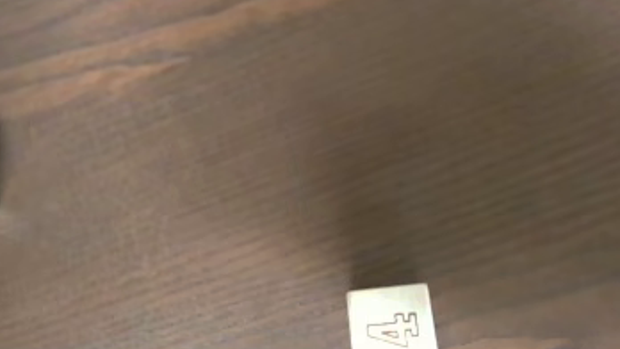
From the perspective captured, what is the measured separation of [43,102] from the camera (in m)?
0.287

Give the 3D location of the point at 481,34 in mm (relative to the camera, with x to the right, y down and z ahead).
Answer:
(79, -64, 272)

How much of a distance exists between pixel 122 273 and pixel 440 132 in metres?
0.155

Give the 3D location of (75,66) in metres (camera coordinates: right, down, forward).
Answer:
(-0.120, -0.055, 0.292)

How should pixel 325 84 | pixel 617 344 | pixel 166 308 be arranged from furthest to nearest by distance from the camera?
pixel 325 84 > pixel 166 308 > pixel 617 344

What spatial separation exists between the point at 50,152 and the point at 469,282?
0.204 meters

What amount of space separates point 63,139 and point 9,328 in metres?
0.092

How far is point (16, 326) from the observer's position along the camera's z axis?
25.1 cm

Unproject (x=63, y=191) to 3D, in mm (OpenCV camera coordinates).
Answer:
(-118, 8, 270)

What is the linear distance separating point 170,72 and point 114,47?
35 millimetres

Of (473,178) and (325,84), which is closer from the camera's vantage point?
(473,178)

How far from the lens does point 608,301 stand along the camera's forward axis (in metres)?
0.228

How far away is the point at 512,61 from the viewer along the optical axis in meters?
0.266

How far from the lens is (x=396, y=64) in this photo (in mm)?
272

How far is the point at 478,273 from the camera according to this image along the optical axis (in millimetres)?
237

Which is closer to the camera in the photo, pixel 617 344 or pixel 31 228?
pixel 617 344

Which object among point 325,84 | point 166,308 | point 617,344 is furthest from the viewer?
point 325,84

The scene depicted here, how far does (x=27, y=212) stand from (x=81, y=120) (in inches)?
2.04

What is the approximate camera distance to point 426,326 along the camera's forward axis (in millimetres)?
203

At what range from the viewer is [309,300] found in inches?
9.49

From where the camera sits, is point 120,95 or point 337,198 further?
point 120,95

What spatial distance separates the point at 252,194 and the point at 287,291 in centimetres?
4.6

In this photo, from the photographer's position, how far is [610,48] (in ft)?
0.861
